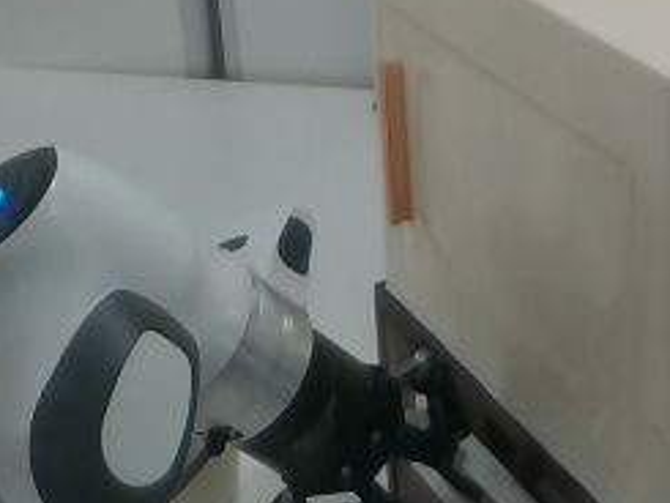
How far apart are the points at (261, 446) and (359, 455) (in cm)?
7.7
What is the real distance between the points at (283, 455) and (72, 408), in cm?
17.4
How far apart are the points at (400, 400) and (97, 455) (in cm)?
23.9
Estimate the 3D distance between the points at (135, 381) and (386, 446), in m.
0.217
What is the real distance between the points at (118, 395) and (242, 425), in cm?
11.9
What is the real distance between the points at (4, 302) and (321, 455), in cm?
21.0
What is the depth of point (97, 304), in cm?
73.3
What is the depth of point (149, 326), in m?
0.734
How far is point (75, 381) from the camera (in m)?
0.716
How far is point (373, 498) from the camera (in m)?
0.913
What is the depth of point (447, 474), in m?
0.933
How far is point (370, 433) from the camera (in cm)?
88.5
